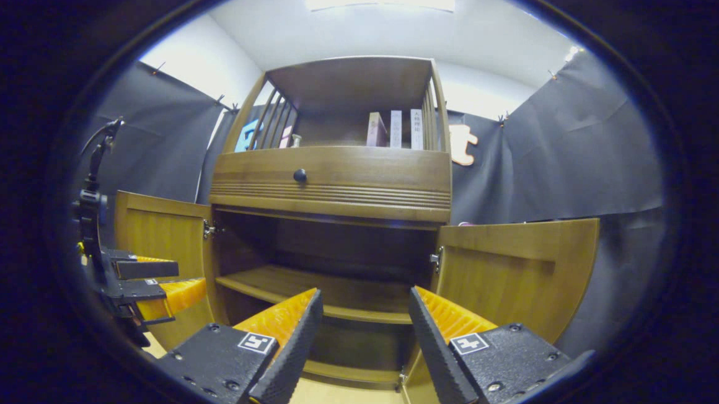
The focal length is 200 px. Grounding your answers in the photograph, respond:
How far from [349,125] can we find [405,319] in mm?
792

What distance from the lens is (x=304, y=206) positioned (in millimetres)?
364

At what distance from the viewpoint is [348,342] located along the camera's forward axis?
1.750 feet

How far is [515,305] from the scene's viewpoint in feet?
0.38

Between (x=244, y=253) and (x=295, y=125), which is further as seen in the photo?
(x=295, y=125)

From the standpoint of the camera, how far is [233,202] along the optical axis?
1.289 ft

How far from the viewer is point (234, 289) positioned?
0.38 meters

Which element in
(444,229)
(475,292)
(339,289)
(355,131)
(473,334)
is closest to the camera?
(473,334)

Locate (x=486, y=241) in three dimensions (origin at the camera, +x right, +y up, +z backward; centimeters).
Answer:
(14.1, -4.9, -18.5)

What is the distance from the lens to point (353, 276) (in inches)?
24.26

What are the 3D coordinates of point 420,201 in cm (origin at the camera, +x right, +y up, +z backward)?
(10.7, 0.3, -33.8)

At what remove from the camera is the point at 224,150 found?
1.457ft

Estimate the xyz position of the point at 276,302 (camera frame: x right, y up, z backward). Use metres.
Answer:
(-0.184, -0.246, -0.356)

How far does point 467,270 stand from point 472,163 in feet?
3.19

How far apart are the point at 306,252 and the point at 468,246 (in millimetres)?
556

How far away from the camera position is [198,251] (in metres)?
0.35

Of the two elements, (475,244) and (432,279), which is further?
(432,279)

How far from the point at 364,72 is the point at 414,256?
2.413ft

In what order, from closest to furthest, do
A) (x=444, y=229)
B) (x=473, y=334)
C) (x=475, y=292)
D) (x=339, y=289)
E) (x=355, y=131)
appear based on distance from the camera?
(x=473, y=334) → (x=475, y=292) → (x=444, y=229) → (x=339, y=289) → (x=355, y=131)

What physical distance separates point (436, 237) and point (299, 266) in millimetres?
501

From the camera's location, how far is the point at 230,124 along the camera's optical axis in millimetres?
1128

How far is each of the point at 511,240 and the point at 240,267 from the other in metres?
0.65

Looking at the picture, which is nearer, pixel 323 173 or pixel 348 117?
pixel 323 173
